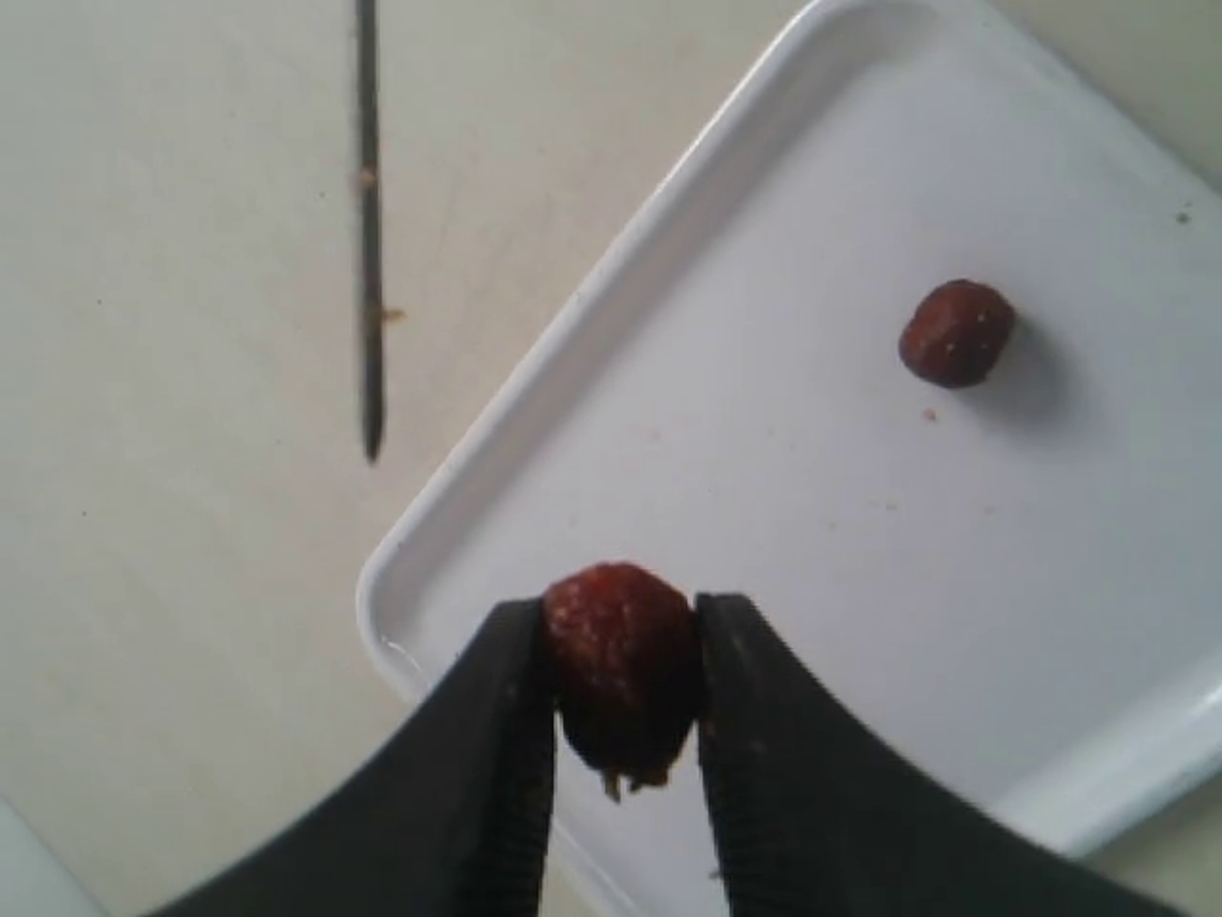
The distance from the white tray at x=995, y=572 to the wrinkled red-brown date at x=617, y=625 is 17 cm.
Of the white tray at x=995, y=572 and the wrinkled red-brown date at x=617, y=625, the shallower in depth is the wrinkled red-brown date.
